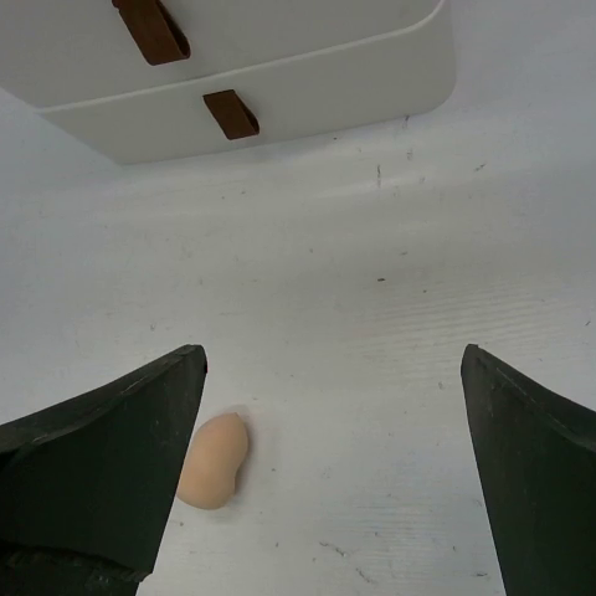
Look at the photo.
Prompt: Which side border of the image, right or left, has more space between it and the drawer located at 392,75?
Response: left

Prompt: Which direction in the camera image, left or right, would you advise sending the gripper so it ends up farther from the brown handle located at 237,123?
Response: right

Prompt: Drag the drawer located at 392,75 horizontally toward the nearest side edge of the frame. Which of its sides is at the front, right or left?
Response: right

